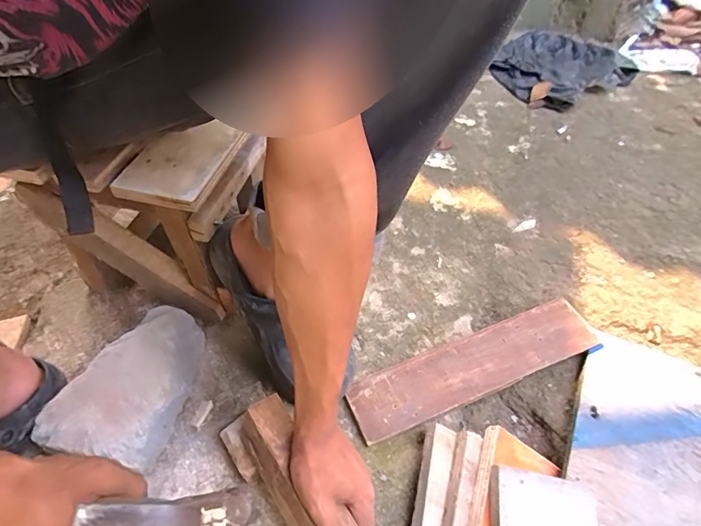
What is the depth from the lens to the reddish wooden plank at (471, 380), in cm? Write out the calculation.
Edge pixels: (353, 417), (583, 318)
Actual size parallel to the image plane: about 33.7 cm
Size in the image = sqrt((583 - 353)^2 + (417 - 318)^2) = 250 px
Focal length: about 440 px
Depth = focal length * actual size / size in the image = 440 * 33.7 / 250 = 59.3 cm
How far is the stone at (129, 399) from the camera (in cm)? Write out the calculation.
Edge pixels: (49, 450), (187, 312)
Actual size parallel to the image plane: about 24.8 cm
Size in the image = sqrt((187 - 49)^2 + (450 - 312)^2) = 195 px
Depth = focal length * actual size / size in the image = 440 * 24.8 / 195 = 56.0 cm
